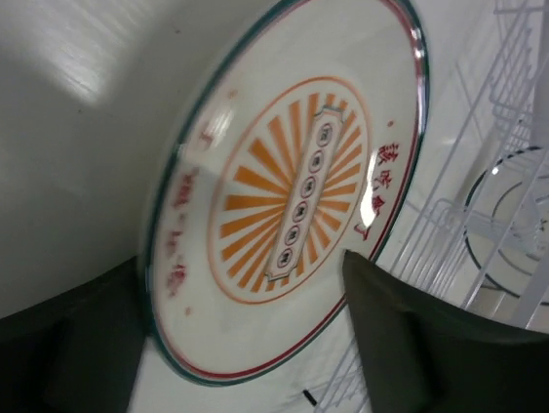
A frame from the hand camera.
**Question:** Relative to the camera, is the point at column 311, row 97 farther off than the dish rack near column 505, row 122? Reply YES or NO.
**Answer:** NO

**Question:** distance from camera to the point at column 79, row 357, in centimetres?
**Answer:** around 8.5 centimetres

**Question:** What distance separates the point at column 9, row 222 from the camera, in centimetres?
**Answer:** around 10.8 centimetres

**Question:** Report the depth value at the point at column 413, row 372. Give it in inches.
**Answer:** around 3.1 inches

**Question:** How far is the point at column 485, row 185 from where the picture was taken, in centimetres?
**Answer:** around 47.0 centimetres

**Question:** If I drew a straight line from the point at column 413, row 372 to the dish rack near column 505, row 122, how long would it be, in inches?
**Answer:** around 19.6 inches

